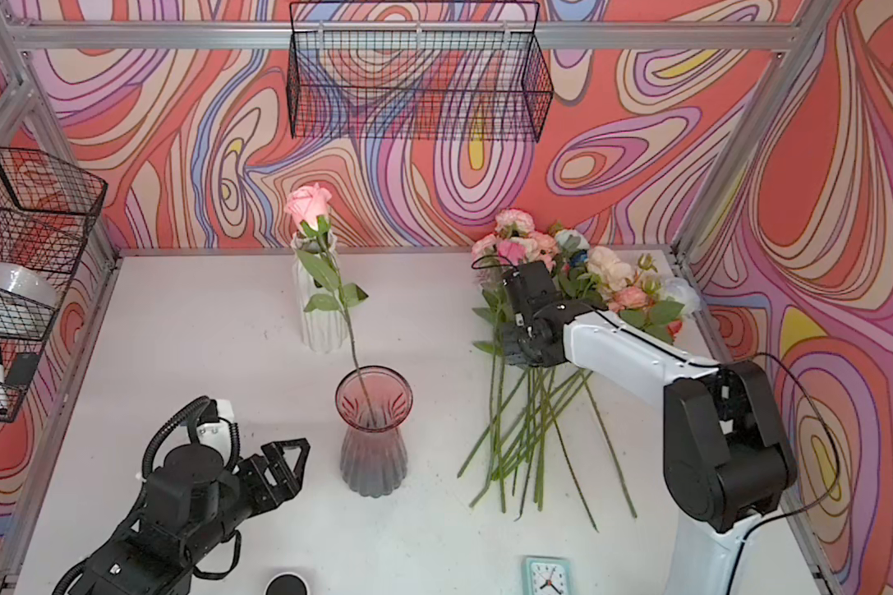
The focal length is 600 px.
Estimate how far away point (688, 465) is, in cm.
53.8
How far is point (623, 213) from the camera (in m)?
1.238
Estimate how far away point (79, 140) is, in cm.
106.7
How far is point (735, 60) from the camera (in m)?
0.988
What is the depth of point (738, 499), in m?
0.524
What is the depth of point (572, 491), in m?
0.908
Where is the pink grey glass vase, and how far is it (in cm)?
(373, 403), 82.0 cm
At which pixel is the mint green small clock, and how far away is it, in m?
(548, 580), 0.809 m
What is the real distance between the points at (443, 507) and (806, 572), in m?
0.509
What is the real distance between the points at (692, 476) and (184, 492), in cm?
45.6
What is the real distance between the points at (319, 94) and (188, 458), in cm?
68.7
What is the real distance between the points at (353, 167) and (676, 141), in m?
0.597
